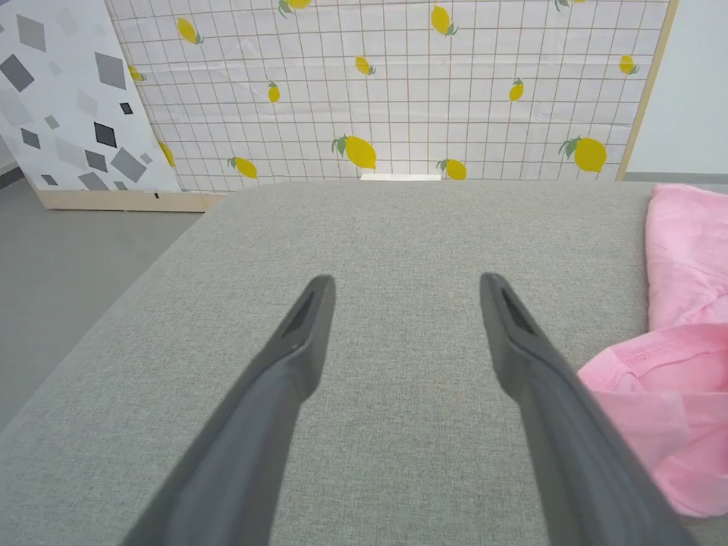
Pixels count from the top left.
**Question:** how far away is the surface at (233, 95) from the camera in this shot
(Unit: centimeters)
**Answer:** 93.6 cm

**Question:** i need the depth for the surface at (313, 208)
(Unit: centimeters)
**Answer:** 44.2 cm

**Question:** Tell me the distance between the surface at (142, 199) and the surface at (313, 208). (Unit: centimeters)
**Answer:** 101.3 cm

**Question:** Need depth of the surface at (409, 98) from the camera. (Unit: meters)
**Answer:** 0.866 m

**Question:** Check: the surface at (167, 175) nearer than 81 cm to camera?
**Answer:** nope

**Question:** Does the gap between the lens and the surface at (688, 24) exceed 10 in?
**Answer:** yep

